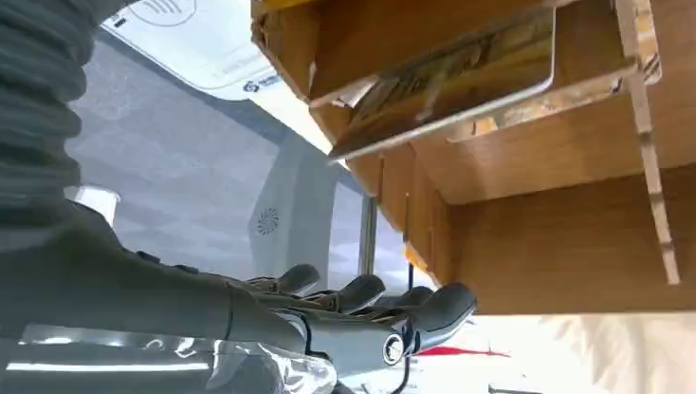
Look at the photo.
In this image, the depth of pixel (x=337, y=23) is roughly 0.161 m.
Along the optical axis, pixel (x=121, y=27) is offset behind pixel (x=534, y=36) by 0.095 m.
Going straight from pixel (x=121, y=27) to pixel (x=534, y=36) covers 0.181 m.
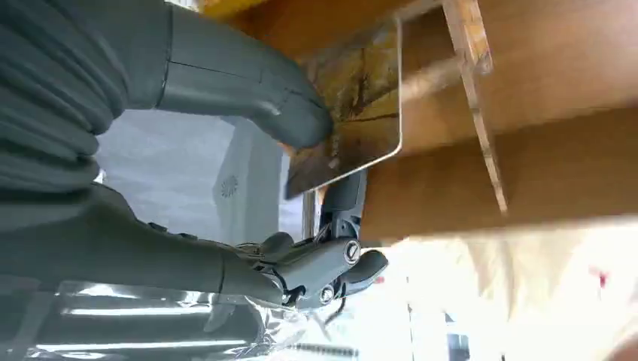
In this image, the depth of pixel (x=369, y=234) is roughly 0.234 m.
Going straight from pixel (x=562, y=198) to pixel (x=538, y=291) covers 0.491 m.
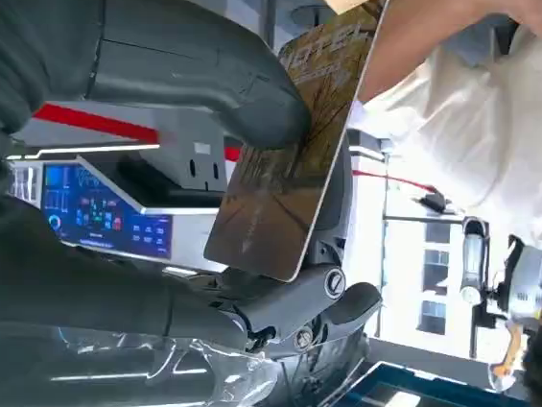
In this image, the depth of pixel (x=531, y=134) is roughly 0.562 m.
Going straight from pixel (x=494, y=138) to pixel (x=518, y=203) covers 0.101 m.
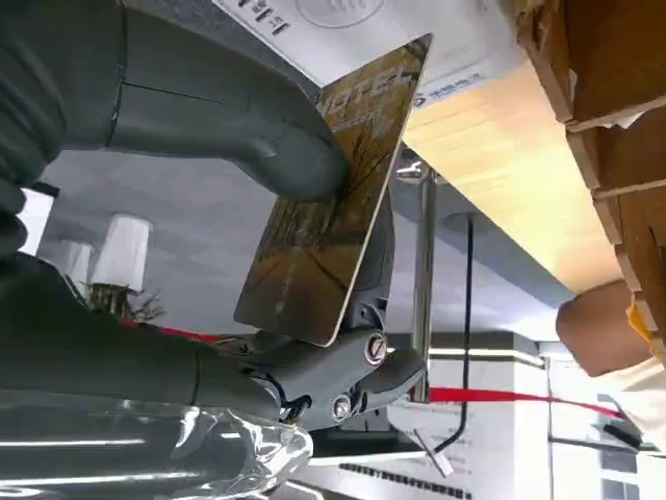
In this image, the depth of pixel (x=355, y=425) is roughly 1.131 m.
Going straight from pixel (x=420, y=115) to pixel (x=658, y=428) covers 0.486 m.
